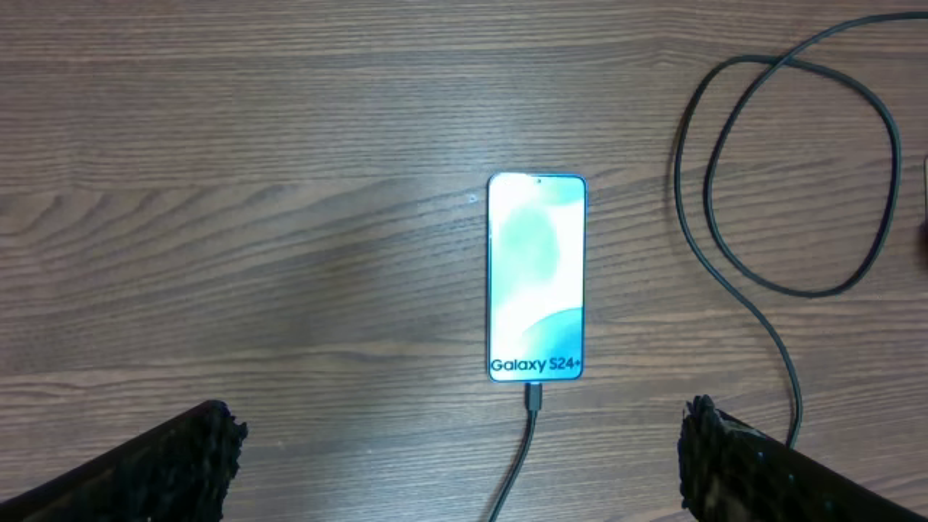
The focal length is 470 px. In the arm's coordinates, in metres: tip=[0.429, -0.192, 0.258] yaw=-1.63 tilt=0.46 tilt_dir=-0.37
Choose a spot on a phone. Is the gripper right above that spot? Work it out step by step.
Phone: pixel (537, 202)
Going straight down, the gripper lands at: (410, 299)
Gap right in the picture ≈ 0.094 m
Gap up in the picture ≈ 0.074 m
Picture right, in the arm's axes = (cos(yaw), sin(yaw)) = (cos(-1.63), sin(-1.63)) = (-0.059, -0.998)
Picture up, in the arm's axes = (-sin(yaw), cos(yaw)) = (0.998, -0.059)
Move = gap right · picture right + gap up · picture up = 0.094 · (-0.059, -0.998) + 0.074 · (0.998, -0.059) = (0.068, -0.098) m
New position = tip + move = (0.429, -0.192) + (0.068, -0.098) = (0.497, -0.290) m
Distance to move = √(0.068² + (-0.098)²) = 0.119 m
Lined up (within 0.02 m)? 0.119 ≥ 0.02, so no
